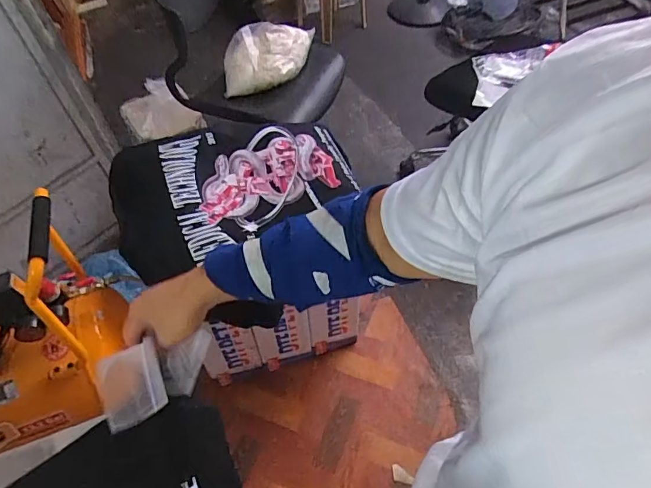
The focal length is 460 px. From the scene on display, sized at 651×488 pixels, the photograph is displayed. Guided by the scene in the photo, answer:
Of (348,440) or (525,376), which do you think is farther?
(348,440)

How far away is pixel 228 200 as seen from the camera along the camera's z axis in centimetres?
98.5

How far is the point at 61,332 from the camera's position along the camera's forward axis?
0.83 metres

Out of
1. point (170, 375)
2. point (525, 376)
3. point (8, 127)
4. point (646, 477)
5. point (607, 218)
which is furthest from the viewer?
point (8, 127)

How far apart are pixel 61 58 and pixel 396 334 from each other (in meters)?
1.31

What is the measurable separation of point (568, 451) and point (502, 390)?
4.0 centimetres

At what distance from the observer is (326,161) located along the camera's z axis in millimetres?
1067

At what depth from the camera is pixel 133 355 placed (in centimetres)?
46.8

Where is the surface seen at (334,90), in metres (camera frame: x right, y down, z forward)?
(0.032, -0.541, 1.610)

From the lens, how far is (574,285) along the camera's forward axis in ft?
0.63

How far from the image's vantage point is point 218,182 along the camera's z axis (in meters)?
1.01

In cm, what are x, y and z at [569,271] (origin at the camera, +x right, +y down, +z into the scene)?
(10.3, 1.2, 19.7)

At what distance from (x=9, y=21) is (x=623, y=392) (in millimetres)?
1483

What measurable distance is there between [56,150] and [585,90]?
1.56 meters

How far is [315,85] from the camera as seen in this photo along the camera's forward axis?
159.1 cm

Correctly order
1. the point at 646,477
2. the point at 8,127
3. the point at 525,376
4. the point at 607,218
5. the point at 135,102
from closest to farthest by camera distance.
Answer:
the point at 646,477
the point at 607,218
the point at 525,376
the point at 8,127
the point at 135,102

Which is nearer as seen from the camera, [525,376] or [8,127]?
[525,376]

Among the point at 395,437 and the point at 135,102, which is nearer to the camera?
the point at 395,437

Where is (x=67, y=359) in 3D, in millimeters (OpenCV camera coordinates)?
(-507, 227, 894)

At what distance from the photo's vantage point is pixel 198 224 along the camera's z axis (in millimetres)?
937

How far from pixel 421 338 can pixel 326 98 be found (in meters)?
0.88

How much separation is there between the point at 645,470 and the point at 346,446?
126.6 cm

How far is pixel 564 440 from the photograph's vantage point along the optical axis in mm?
193
